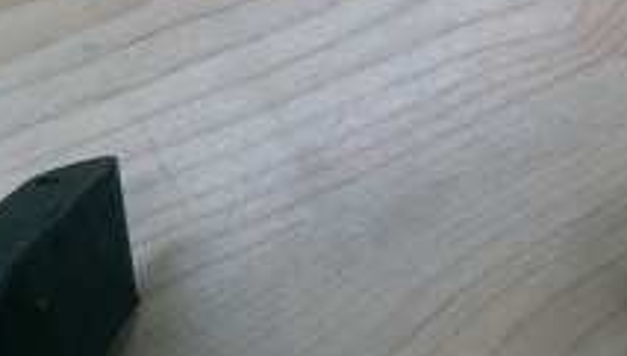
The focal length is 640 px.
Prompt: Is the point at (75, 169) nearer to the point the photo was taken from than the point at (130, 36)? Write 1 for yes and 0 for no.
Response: 1

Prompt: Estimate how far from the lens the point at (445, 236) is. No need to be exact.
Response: I'd estimate 102 millimetres.

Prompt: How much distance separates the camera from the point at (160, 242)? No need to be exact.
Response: Close to 104 millimetres.

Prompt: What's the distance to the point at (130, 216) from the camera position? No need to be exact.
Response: Close to 106 millimetres.

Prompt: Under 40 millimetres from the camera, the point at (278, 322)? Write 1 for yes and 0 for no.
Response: 0

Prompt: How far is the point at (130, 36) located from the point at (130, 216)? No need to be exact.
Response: Close to 36 millimetres.

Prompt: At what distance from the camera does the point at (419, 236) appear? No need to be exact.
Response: Approximately 102 millimetres.

